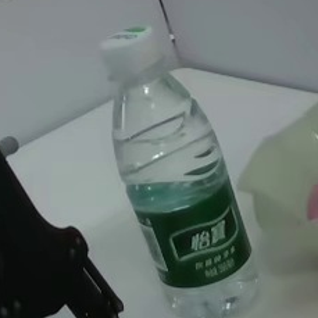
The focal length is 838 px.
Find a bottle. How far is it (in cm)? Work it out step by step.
Pixel: (187, 193)
Edges: (123, 33), (226, 316)
Size in the image = sqrt((226 - 123)**2 + (316 - 33)**2) = 301 px
Actual size ~ 18.0 cm
Depth = focal length * actual size / size in the image = 838 * 18.0 / 301 = 50.1 cm
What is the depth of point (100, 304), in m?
0.42
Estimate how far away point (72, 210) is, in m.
0.73
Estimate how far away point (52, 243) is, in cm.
38.6
